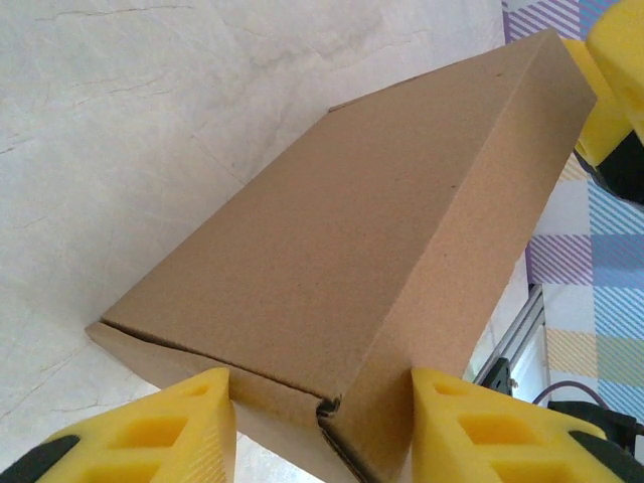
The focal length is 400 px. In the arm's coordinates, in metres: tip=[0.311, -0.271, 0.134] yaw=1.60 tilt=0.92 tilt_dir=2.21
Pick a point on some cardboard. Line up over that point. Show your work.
Cardboard: at (354, 269)
Where the gripper would land: (319, 392)
Error right in the image ≈ 0.014 m
Error up in the image ≈ 0.029 m
Image right, in the arm's axes = (cos(yaw), sin(yaw)) = (cos(1.60), sin(1.60)) = (-0.029, 1.000)
Image up, in the arm's axes = (-sin(yaw), cos(yaw)) = (-1.000, -0.029)
Move = error right × image right + error up × image up = 0.014 × (-0.029, 1.000) + 0.029 × (-1.000, -0.029) = (-0.029, 0.013) m
Target = tip + move = (0.311, -0.271) + (-0.029, 0.013) = (0.282, -0.258) m
Distance to move = √((-0.029)² + 0.013²) = 0.032 m
Lined up before the move (within 0.02 m)? 0.032 ≥ 0.02, so no
